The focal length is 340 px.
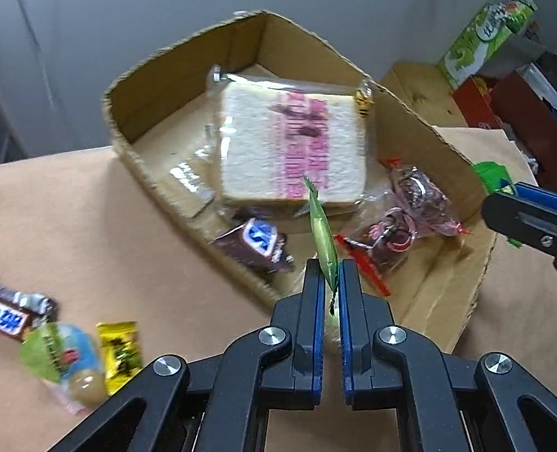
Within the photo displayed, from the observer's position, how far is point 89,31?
47.9cm

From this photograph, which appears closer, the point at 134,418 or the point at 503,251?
the point at 134,418

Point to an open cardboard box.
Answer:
[155, 179]

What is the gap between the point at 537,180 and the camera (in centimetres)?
64.9

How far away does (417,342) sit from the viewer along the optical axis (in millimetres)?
77

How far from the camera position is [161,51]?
0.651ft

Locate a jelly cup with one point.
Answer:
(62, 359)

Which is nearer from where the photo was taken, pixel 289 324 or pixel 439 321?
pixel 289 324

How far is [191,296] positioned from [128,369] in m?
0.065

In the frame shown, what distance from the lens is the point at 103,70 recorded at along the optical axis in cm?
57.8

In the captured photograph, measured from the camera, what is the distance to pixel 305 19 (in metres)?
0.580

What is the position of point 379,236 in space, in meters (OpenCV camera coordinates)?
(0.066, 0.008, 0.217)

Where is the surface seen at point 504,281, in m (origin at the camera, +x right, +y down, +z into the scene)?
(0.215, 0.061, 0.273)

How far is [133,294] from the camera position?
205 millimetres

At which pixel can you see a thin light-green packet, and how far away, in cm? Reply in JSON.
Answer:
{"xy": [322, 231], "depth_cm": 12.6}

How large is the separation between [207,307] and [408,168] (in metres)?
0.174

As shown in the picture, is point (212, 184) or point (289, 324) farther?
point (212, 184)

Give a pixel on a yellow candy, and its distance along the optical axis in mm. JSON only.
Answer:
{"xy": [119, 348], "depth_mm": 180}

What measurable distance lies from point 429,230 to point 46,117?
2.706 feet

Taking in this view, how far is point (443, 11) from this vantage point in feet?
1.944

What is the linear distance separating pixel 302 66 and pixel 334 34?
0.469 m
